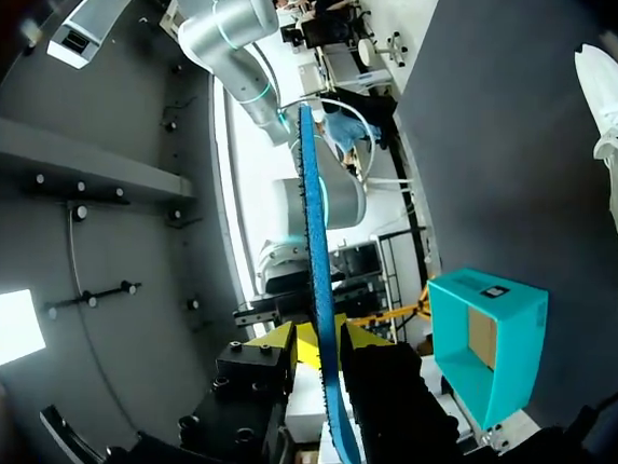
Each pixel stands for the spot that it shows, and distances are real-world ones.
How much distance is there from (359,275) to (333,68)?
3.232 metres

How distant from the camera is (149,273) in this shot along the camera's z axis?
2.171 m

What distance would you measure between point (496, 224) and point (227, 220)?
3.009 m

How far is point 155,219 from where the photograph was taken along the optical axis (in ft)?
8.130

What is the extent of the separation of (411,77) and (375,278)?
2373 millimetres

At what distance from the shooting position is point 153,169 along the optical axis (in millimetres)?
2167

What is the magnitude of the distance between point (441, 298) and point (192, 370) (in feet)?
10.009

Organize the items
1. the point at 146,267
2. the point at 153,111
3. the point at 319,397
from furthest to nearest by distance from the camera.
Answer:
the point at 319,397 > the point at 153,111 > the point at 146,267

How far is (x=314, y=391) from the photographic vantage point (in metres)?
3.151

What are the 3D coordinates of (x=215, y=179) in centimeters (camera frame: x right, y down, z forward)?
(-132.6, -73.8, 297.2)

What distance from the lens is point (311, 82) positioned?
3139 millimetres

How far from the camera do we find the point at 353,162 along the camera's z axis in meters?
2.703

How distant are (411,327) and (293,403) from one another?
2227 mm

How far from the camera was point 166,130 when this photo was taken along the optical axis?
9.316ft

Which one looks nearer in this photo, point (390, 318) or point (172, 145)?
point (390, 318)

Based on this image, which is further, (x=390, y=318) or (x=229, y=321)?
(x=229, y=321)

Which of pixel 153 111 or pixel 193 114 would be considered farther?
pixel 193 114

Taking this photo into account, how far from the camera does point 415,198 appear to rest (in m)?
2.902

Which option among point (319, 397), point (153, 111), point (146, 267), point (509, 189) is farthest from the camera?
point (319, 397)

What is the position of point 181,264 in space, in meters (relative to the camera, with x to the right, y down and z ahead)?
(-1.794, 0.451, 2.832)

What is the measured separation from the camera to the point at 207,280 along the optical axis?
3.037m

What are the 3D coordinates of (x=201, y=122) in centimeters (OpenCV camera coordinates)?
(-178.1, -179.2, 313.2)

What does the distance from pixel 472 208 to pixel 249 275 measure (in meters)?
2.950
